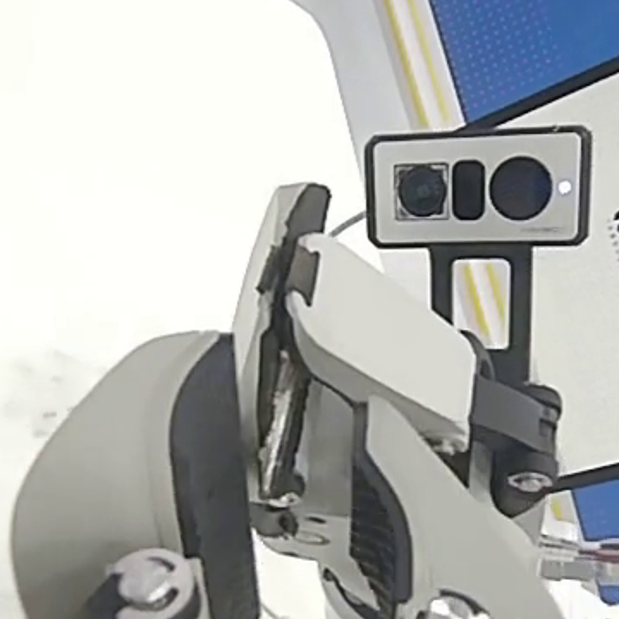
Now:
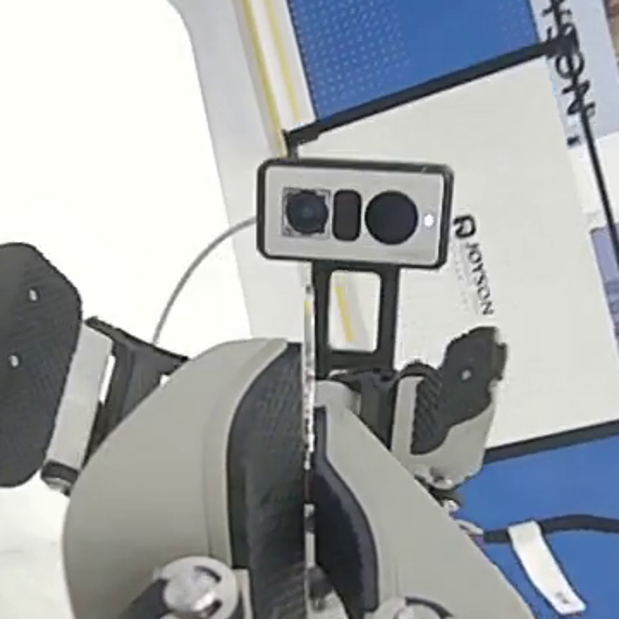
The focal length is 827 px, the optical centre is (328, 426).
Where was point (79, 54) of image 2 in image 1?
[213, 70]
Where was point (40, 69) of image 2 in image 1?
[174, 88]
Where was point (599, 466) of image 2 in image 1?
out of view
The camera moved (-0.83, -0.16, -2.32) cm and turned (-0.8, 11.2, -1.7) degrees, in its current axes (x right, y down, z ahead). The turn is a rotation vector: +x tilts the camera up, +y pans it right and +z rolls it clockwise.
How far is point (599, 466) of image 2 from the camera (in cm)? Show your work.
Same point in image 1: out of view, so can't triangulate
Depth by eye ≈ 318.2 cm
